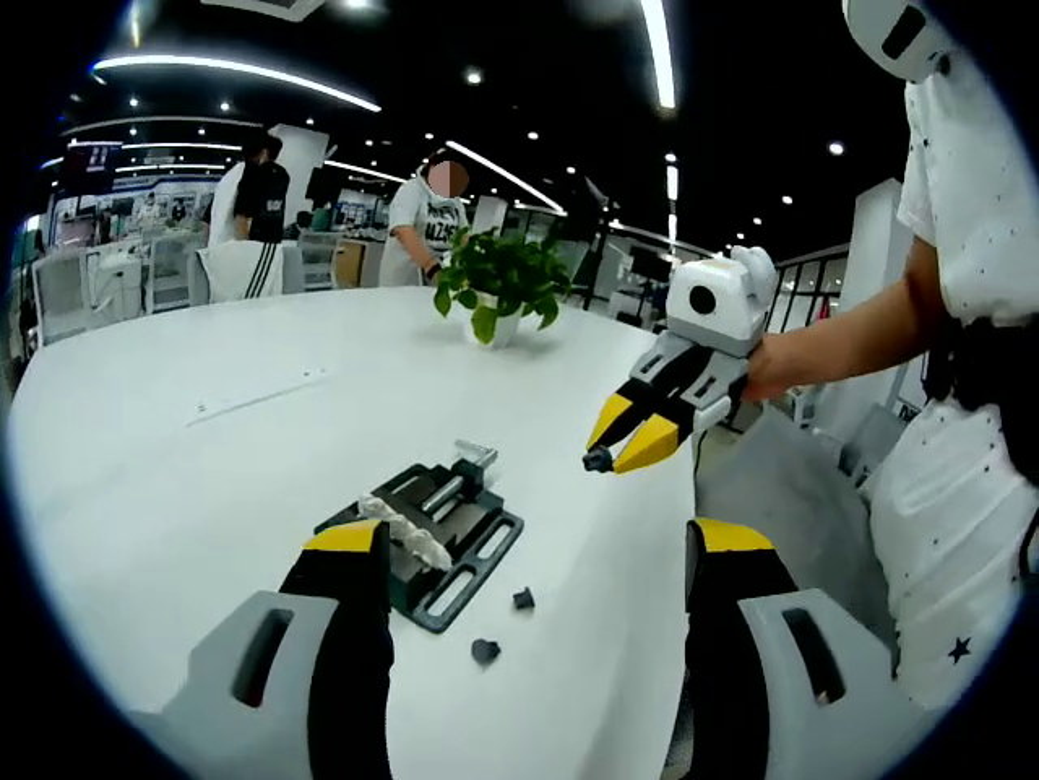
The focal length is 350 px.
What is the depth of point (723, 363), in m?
0.239
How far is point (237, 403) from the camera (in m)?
0.344
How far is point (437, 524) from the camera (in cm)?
25.8
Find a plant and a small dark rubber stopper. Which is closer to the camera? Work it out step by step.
Plant: at (517, 272), depth ~ 77.1 cm
Small dark rubber stopper: at (484, 650), depth ~ 17.4 cm
Depths: 17.4 < 77.1
Closer: small dark rubber stopper
